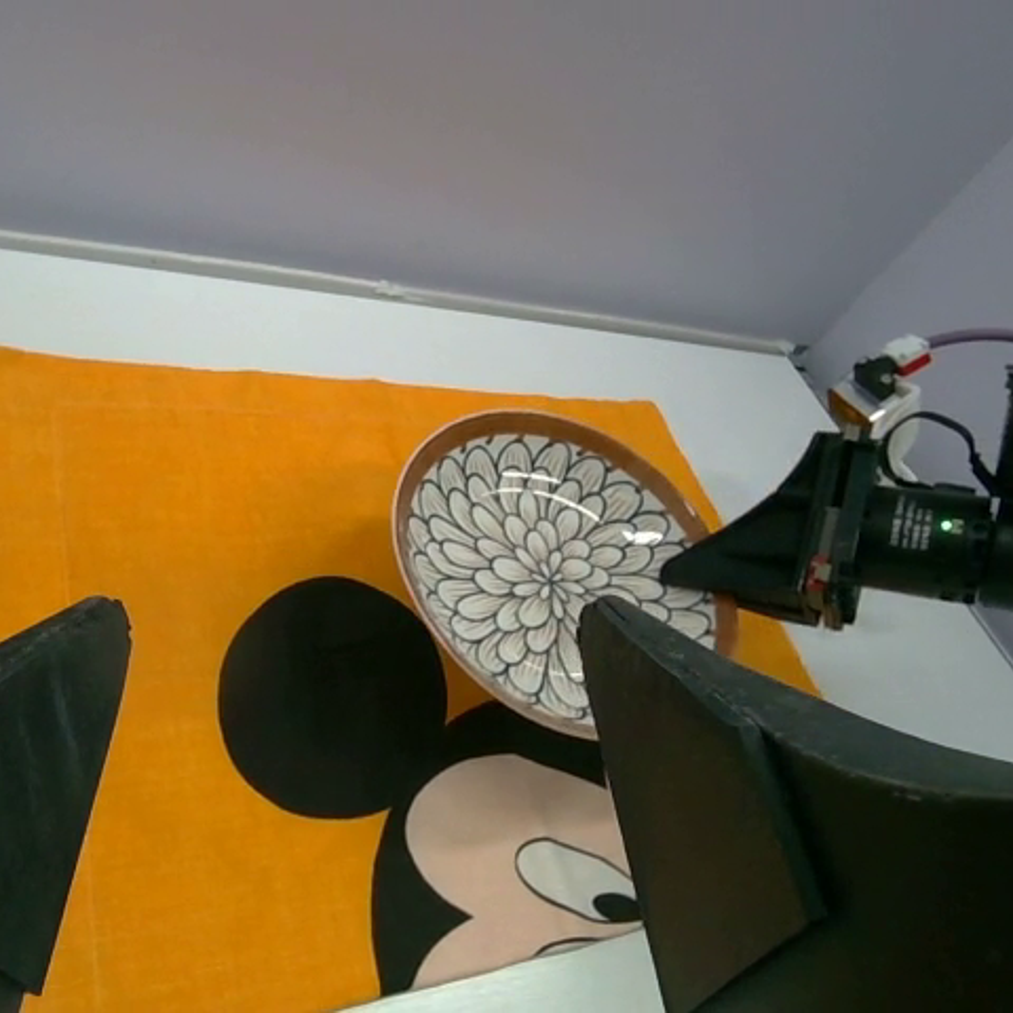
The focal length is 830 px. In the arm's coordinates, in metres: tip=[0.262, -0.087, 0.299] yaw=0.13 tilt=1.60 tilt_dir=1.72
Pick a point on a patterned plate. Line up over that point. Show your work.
Patterned plate: at (528, 515)
Spot straight below the gripper: (154, 971)
Gap right in the picture ≈ 0.164 m
Gap up in the picture ≈ 0.234 m
Picture right, in the arm's axes = (cos(yaw), sin(yaw)) = (cos(0.13), sin(0.13)) = (0.992, 0.130)
Picture up, in the arm's axes = (-sin(yaw), cos(yaw)) = (-0.130, 0.992)
Move = gap right * picture right + gap up * picture up = 0.164 * (0.992, 0.130) + 0.234 * (-0.130, 0.992) = (0.132, 0.253) m
Goal = tip + move = (0.262, -0.087) + (0.132, 0.253) = (0.394, 0.166) m
Length of the move = sqrt(0.132^2 + 0.253^2) = 0.285 m
Lined up before the move (within 0.02 m)? 0.285 >= 0.02, so no
